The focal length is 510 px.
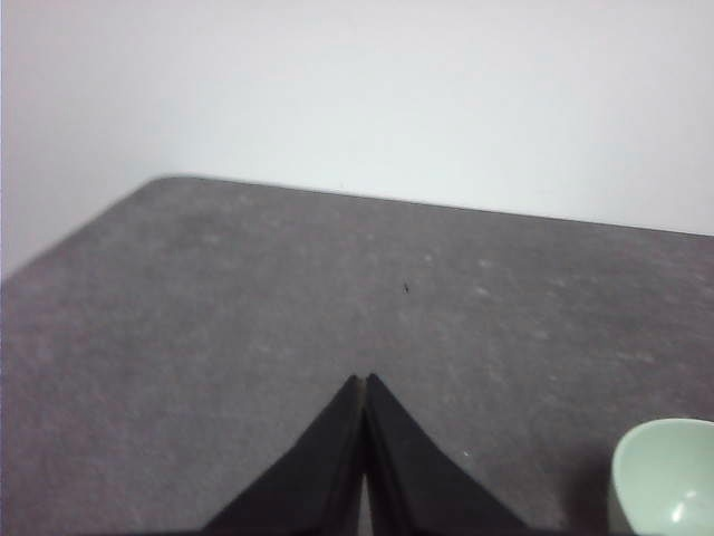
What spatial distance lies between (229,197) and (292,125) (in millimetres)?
133

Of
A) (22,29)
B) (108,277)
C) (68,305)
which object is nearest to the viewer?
(68,305)

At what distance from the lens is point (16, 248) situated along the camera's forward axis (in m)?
0.78

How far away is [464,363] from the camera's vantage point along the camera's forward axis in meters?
0.40

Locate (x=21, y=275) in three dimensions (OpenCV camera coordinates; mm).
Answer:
(-305, 6, 452)

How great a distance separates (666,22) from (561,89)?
14.4 centimetres

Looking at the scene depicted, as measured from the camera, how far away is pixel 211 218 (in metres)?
0.62

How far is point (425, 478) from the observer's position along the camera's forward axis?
7.7 cm

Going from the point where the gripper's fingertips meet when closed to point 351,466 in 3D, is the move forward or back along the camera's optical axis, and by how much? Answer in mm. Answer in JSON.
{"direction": "back", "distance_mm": 30}

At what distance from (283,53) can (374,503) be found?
2.174 ft

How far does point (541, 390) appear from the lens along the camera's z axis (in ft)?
1.24

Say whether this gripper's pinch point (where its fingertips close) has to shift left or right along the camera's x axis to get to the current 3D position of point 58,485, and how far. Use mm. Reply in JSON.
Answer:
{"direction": "left", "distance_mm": 159}

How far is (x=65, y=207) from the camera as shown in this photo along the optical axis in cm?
75.5

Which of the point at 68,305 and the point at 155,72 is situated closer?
the point at 68,305

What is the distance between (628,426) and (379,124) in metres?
0.49

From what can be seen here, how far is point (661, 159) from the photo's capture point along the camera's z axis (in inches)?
28.16

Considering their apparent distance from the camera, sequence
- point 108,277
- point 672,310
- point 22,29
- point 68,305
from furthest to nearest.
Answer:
point 22,29 → point 672,310 → point 108,277 → point 68,305

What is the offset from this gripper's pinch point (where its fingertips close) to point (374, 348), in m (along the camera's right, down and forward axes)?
(0.006, 0.035, 0.281)

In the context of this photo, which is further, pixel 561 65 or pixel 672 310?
pixel 561 65

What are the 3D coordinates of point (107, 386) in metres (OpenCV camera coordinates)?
(-0.169, 0.077, 0.333)

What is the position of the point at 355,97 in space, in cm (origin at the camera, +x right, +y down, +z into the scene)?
(-1.4, -23.2, 68.9)

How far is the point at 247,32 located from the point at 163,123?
17.1cm

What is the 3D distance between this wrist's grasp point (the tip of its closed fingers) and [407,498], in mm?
51

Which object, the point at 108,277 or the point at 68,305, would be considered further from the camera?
the point at 108,277

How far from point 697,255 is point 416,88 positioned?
0.44 meters

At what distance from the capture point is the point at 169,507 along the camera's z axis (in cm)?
25.7

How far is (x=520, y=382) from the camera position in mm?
384
